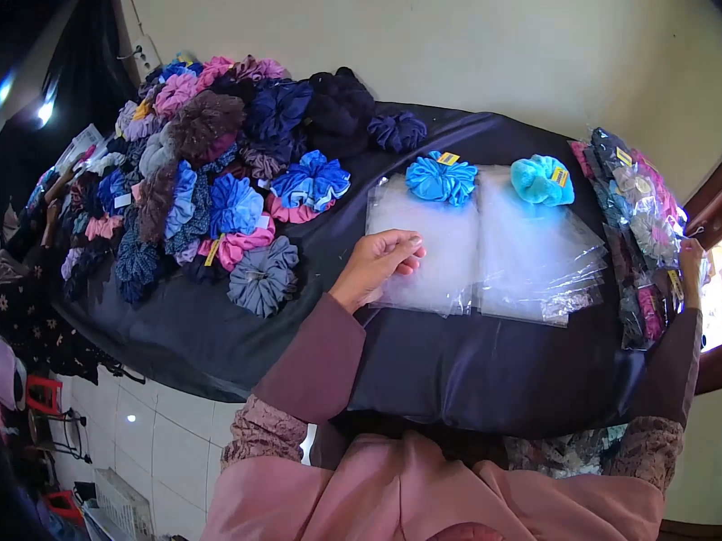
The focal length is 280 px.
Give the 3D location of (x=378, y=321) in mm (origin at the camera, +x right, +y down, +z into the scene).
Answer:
(24, 72, 390)

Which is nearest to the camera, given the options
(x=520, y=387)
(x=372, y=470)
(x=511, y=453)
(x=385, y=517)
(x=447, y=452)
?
(x=385, y=517)

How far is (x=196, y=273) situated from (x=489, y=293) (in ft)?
1.593

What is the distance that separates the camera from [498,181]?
471mm

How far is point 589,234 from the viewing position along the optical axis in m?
0.389

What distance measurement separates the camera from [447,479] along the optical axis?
26.6 centimetres

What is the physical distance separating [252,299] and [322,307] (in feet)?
0.485

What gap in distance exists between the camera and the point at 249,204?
43.8 cm

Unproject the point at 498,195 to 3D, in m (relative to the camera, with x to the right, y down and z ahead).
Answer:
(0.251, -0.141, 0.456)

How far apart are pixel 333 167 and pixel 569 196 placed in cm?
46.5

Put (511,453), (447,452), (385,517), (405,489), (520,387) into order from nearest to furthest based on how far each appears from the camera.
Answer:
(385,517)
(405,489)
(520,387)
(447,452)
(511,453)

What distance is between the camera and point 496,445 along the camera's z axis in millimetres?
401

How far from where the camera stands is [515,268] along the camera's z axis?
0.383 m

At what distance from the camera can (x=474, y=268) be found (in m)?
0.397

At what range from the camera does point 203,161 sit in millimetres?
407

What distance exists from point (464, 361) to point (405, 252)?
0.572ft

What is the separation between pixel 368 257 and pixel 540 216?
0.344m

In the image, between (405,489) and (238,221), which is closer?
(405,489)

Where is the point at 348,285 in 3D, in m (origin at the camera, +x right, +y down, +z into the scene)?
(-0.016, 0.018, 0.337)

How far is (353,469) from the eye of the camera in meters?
0.289

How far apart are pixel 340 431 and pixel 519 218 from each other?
50.5 cm

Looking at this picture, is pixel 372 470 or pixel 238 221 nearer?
pixel 372 470

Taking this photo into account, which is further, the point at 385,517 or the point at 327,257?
the point at 327,257
